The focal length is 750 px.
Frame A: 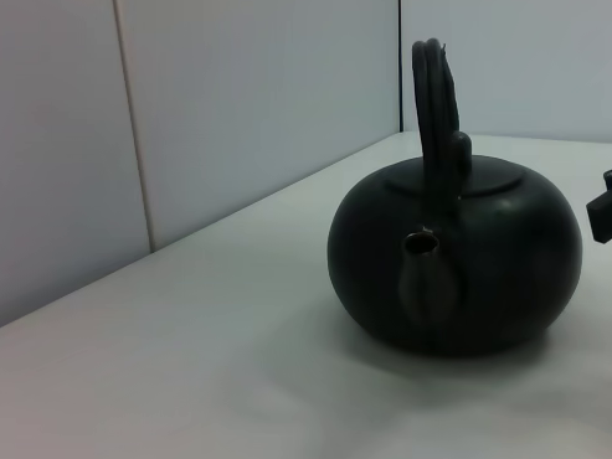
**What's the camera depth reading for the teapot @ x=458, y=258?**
338 millimetres

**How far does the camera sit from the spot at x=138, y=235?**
549 millimetres

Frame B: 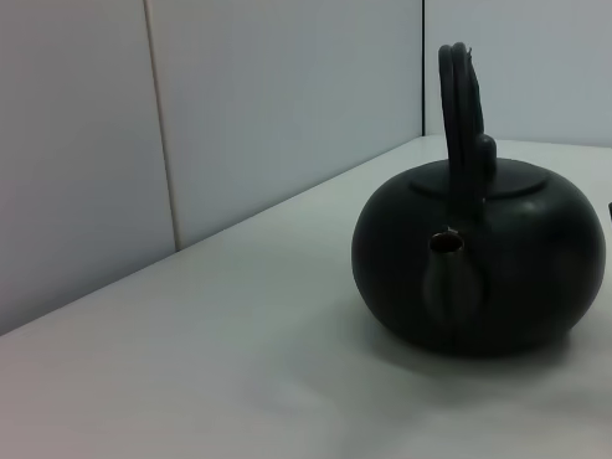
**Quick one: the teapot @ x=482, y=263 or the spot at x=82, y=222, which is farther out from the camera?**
The spot at x=82, y=222

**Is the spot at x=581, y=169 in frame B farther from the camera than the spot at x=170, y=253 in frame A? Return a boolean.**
True

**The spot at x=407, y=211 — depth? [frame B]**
373 millimetres

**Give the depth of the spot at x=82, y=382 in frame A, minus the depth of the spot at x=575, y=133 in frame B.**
-376 millimetres

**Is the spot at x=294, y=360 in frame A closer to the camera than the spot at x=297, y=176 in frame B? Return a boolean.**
True

